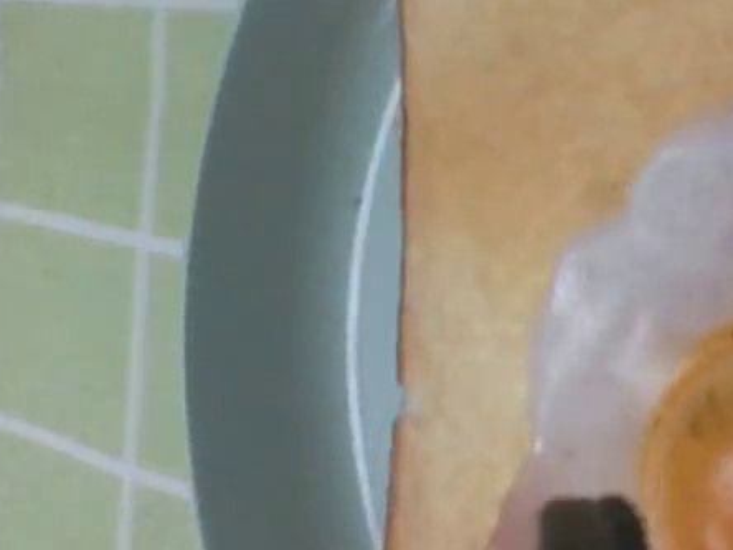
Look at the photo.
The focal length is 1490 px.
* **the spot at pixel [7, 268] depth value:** 27.9 centimeters
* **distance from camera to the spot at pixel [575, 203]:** 17.3 centimeters
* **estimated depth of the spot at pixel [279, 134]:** 21.4 centimeters
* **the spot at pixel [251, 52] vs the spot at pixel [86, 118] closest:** the spot at pixel [251, 52]
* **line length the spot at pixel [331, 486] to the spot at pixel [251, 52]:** 6.4 centimeters
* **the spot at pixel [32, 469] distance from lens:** 27.8 centimeters
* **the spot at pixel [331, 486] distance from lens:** 22.1 centimeters
